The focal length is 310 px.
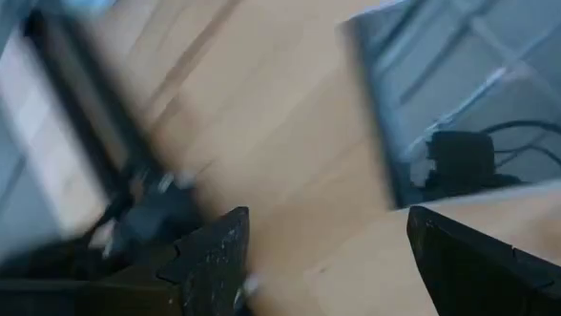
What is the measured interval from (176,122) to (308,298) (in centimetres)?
19.0

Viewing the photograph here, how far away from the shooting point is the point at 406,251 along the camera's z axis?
0.633 ft

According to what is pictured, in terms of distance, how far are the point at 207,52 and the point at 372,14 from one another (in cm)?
13.9

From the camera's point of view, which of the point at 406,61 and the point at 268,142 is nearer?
the point at 406,61

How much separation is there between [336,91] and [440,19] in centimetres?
7.4

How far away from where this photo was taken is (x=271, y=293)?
24.5 cm

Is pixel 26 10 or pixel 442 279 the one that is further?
pixel 26 10

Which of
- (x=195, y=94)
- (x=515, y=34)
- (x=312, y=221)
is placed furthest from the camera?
(x=195, y=94)

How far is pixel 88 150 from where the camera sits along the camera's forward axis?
1.070ft

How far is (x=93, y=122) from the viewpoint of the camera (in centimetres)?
32.4

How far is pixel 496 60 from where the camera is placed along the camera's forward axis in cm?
16.7

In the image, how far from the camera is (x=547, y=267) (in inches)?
2.29

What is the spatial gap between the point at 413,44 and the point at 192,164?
0.20 metres

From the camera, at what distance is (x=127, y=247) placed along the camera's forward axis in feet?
0.95

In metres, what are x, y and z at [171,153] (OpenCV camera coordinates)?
(-0.102, -0.004, 0.291)

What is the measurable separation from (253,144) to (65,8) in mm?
272

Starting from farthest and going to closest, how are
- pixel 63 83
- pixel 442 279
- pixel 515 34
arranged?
pixel 63 83, pixel 515 34, pixel 442 279

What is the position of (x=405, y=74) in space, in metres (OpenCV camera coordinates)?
(0.078, -0.052, 0.191)

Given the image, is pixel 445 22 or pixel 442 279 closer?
pixel 442 279

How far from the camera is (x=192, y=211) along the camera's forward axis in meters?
0.27

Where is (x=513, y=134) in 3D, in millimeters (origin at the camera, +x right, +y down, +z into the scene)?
(128, -13, 164)

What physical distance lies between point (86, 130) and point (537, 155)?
1.257 ft

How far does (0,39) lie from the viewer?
0.40m
